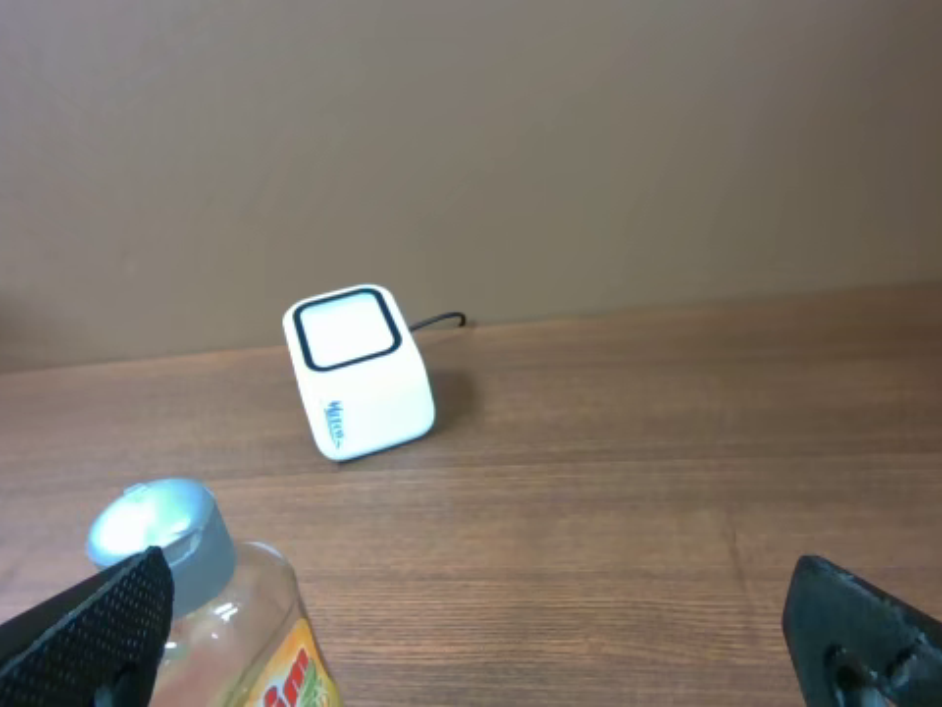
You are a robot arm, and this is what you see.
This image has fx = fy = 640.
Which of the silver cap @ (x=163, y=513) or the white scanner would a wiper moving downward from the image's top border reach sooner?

the white scanner

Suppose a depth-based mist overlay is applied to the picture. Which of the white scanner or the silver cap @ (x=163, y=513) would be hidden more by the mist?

the white scanner

